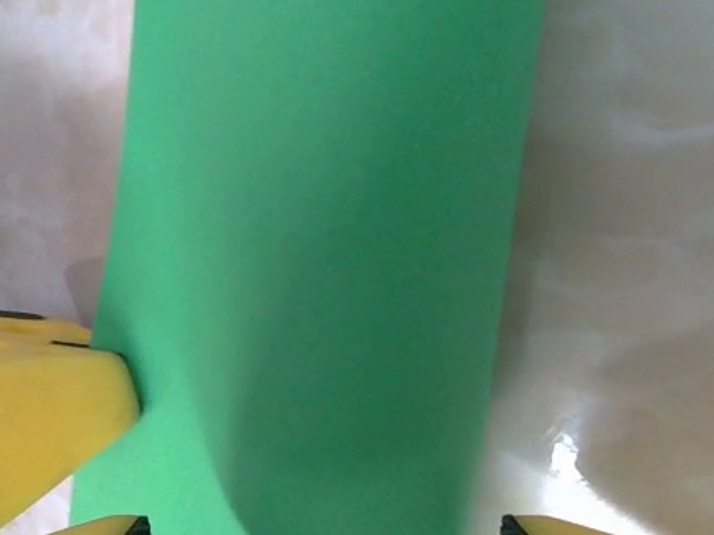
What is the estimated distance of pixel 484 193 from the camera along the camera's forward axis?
0.098 meters

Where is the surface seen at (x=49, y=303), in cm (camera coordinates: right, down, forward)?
(-8.8, 1.0, 18.4)

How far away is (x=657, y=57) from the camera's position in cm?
8.5

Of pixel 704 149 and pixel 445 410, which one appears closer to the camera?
pixel 704 149

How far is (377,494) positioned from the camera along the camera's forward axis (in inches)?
4.37

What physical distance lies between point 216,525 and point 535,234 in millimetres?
84

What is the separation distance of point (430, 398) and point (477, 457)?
0.015 m

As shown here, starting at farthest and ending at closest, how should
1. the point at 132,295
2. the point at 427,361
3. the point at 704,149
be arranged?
the point at 132,295 > the point at 427,361 > the point at 704,149

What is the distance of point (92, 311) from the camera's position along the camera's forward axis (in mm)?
172

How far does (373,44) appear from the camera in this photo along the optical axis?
9.9 centimetres

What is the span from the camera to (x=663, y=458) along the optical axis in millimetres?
95

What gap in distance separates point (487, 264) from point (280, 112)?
0.041m

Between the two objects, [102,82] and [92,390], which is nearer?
[92,390]

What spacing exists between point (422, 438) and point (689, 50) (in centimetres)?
6.7

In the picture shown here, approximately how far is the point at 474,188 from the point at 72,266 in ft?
0.391

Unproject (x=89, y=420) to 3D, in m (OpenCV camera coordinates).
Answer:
(-0.051, 0.029, 0.122)

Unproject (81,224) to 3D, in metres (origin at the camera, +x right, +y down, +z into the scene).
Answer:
(-0.071, -0.011, 0.166)

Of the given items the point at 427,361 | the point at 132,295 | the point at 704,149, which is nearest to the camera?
the point at 704,149

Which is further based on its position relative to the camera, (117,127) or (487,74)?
(117,127)

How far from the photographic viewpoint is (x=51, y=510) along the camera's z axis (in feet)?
0.695

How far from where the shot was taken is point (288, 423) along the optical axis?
0.116 meters

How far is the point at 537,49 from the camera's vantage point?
0.094m

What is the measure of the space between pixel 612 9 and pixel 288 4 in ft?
0.156
